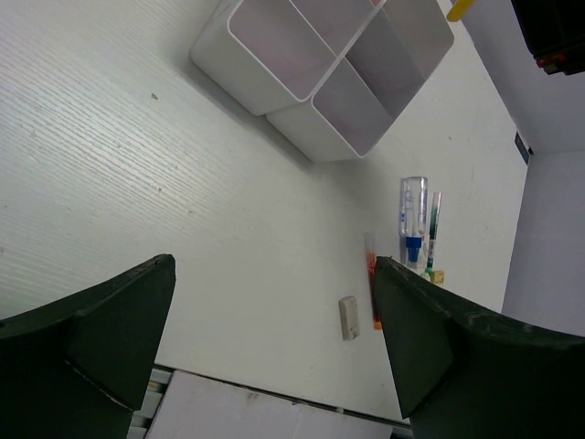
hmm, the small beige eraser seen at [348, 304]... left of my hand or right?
Right.
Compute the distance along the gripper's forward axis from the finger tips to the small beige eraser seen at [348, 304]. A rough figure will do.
13 centimetres.
